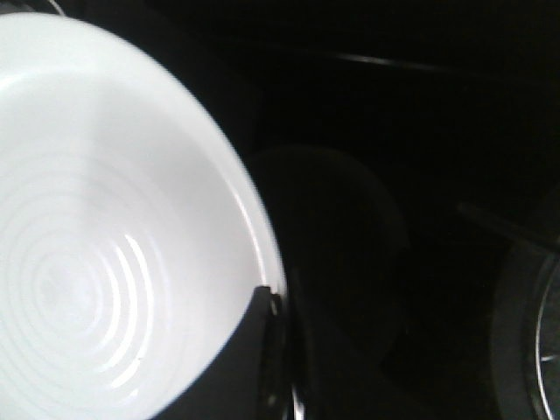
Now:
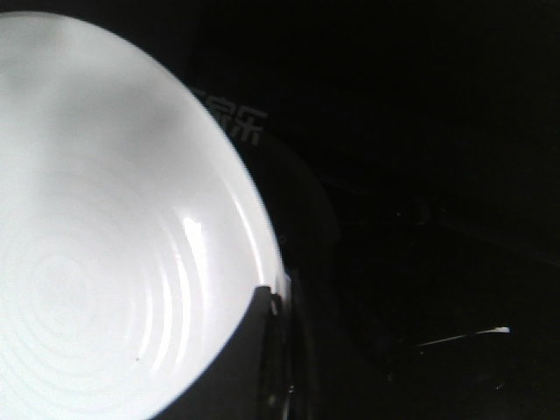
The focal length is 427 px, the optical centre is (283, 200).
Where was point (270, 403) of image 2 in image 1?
on the gripper
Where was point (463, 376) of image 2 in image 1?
out of view
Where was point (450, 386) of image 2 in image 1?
out of view
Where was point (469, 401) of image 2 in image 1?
out of view
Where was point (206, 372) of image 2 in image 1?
on the gripper
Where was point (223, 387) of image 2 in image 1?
on the gripper
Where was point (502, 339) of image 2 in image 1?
out of view
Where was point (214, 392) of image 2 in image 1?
on the gripper
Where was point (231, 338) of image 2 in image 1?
on the gripper
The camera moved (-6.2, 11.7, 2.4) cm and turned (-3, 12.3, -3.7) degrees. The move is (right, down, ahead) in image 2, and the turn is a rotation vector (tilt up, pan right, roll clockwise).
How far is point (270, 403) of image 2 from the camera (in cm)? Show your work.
In image 1: it moves with the camera, so can't triangulate
Depth by eye ≈ 6.5 cm
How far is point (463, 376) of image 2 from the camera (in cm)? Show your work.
In image 1: out of view, so can't triangulate
Depth by eye ≈ 15.5 cm
